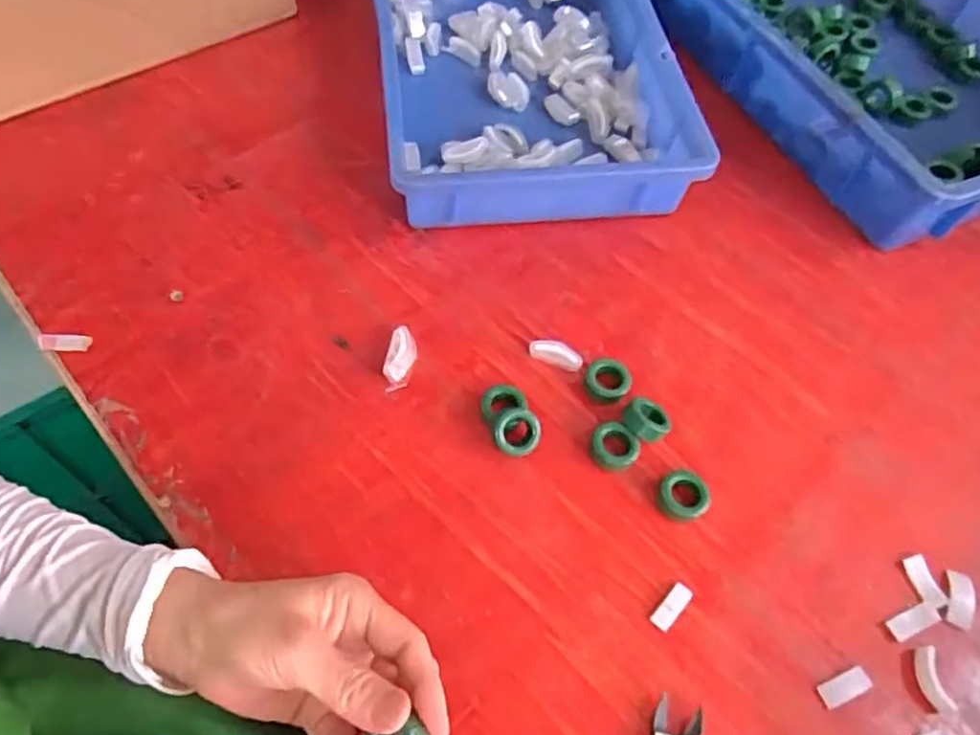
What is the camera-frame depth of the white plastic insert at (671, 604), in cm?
41.1
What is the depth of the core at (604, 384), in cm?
47.8
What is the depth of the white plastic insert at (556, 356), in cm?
49.1
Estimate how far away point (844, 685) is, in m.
0.388
